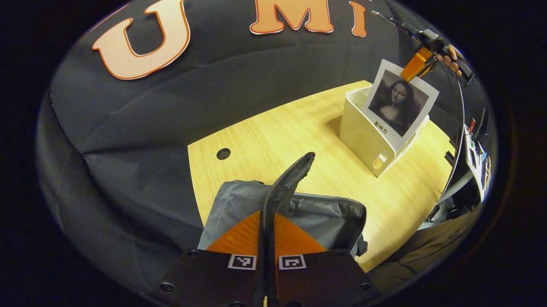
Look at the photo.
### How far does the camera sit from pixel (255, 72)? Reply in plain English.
20.6 in or so.

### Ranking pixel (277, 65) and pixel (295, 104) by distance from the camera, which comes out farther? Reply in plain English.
My answer is pixel (295, 104).

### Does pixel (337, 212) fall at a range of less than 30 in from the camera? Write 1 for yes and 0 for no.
1

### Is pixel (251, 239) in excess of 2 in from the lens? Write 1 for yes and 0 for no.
1

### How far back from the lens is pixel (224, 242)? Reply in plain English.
3.2 in.

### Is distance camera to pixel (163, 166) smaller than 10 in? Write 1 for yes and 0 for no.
0

